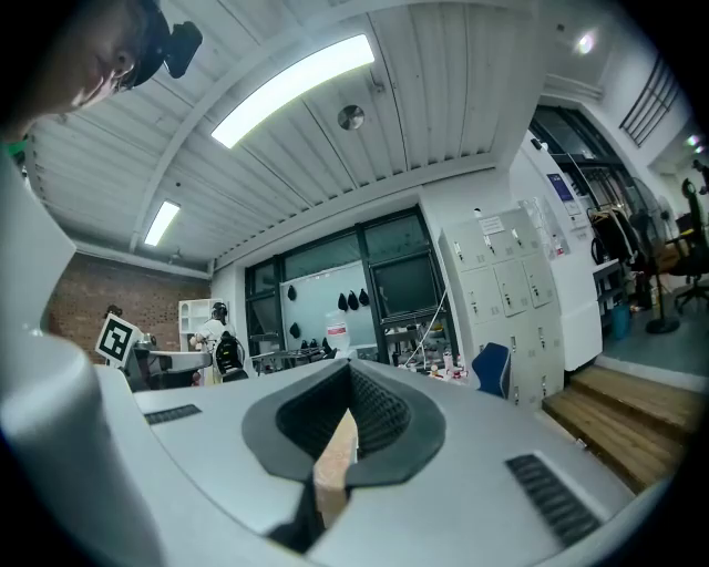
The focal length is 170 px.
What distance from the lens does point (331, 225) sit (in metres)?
2.51

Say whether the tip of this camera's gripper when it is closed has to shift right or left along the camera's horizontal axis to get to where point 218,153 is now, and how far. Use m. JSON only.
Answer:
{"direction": "left", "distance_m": 1.368}

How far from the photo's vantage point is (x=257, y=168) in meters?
1.56

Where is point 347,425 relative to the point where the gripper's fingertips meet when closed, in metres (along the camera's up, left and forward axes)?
(-0.580, 0.012, 0.477)

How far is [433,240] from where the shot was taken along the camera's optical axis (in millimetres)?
1958

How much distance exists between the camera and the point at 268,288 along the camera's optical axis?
309.0cm

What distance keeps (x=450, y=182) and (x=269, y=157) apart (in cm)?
221.8

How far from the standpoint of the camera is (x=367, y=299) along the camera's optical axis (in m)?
2.34

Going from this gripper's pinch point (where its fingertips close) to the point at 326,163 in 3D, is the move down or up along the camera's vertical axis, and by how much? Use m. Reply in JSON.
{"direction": "up", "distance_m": 1.408}

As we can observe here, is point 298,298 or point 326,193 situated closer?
point 326,193

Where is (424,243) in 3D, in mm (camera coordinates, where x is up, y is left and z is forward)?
(514, -1047, 2256)

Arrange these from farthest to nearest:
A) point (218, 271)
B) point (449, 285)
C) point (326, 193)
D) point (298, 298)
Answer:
point (218, 271)
point (298, 298)
point (326, 193)
point (449, 285)

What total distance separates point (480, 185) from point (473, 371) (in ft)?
7.12

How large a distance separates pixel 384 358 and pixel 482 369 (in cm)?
126.6

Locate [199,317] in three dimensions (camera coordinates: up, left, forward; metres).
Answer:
(-0.782, 3.082, 2.668)

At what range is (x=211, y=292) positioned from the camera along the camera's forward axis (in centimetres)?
341.3

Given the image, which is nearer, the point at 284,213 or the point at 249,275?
the point at 284,213

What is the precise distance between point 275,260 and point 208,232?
133.7cm

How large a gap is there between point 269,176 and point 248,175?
25.4cm

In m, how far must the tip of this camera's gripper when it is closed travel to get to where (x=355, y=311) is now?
2.33

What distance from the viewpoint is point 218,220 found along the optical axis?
219.4 cm

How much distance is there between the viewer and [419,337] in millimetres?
2107

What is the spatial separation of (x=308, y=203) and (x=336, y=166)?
29.78 inches

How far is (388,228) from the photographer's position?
8.291 ft

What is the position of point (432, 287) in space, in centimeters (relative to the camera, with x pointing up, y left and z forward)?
(-11.8, -112.5, 219.2)

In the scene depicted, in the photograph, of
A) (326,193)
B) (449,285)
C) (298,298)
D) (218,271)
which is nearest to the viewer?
(449,285)

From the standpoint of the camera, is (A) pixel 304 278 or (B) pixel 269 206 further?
(A) pixel 304 278
